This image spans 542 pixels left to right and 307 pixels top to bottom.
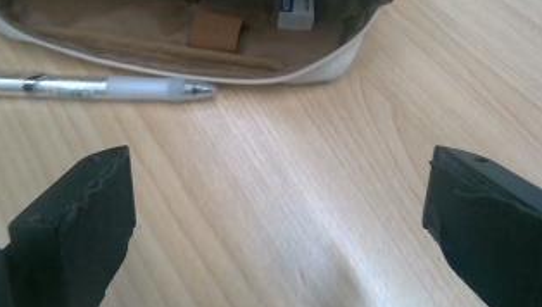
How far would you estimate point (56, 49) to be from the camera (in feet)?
0.65

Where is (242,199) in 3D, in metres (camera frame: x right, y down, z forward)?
(-0.013, 0.020, 0.164)

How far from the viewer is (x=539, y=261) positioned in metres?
0.07

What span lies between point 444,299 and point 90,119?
0.17m

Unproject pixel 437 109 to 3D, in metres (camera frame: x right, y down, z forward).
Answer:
(0.080, -0.021, 0.186)

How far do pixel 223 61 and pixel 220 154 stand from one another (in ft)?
0.16

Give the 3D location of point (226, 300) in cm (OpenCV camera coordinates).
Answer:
(-1.7, 5.7, 14.5)

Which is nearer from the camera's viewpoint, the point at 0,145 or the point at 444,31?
the point at 0,145

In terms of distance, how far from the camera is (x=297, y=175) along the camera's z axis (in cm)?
16.9

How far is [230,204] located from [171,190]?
2.7cm

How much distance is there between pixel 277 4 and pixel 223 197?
10.7 cm

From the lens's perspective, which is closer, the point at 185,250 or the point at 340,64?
the point at 185,250

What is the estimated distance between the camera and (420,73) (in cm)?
19.6

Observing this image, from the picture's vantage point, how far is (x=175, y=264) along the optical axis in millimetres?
151

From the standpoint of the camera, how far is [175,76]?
0.18 meters

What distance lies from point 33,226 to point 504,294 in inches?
3.45

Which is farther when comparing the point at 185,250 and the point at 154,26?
the point at 154,26

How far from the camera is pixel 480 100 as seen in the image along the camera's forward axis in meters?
0.19

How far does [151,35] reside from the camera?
195mm

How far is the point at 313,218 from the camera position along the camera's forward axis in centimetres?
16.1

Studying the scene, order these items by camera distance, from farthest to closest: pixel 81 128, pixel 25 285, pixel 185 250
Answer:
pixel 81 128 > pixel 185 250 > pixel 25 285

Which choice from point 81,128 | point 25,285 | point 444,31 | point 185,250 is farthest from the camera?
point 444,31

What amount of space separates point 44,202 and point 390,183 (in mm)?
139
